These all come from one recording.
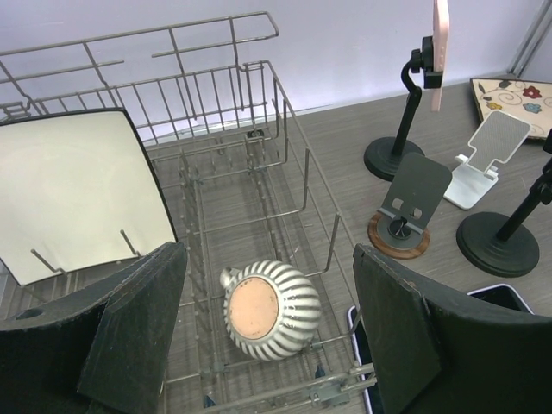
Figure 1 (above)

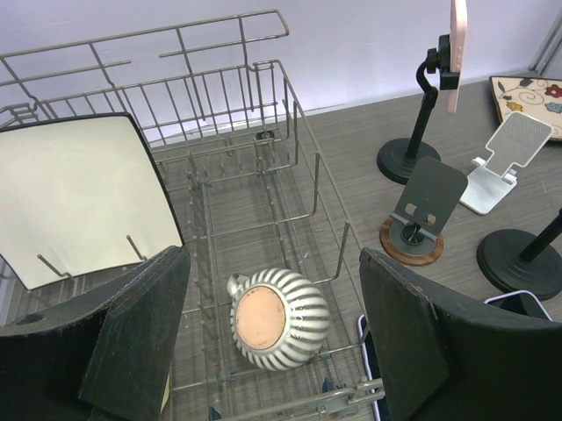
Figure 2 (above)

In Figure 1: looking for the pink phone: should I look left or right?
Right.

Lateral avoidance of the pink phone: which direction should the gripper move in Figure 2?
Left.

